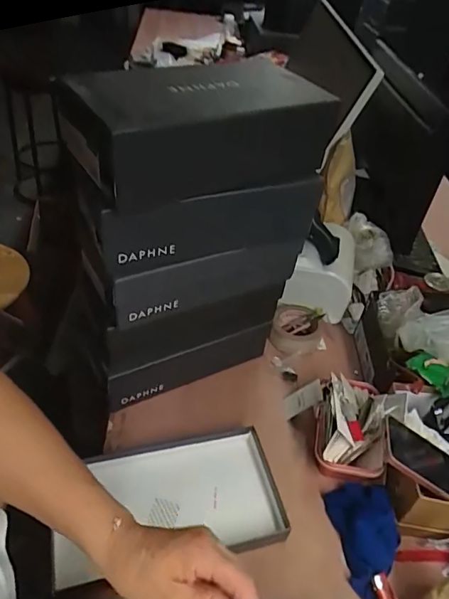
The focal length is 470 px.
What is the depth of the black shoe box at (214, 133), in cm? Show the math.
Edges: (71, 124), (339, 100)
Actual size ≈ 33.0 cm
Size in pixels = √((339 − 71)² + (124 − 100)²) = 269 px
Depth = focal length × actual size / size in pixels = 470 × 33.0 / 269 = 57.7 cm
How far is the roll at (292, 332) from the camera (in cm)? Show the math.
Edges: (269, 336), (321, 337)
Actual size ≈ 10.1 cm
Size in pixels = √((321 − 269)² + (337 − 336)²) = 52 px
Depth = focal length × actual size / size in pixels = 470 × 10.1 / 52 = 91.3 cm
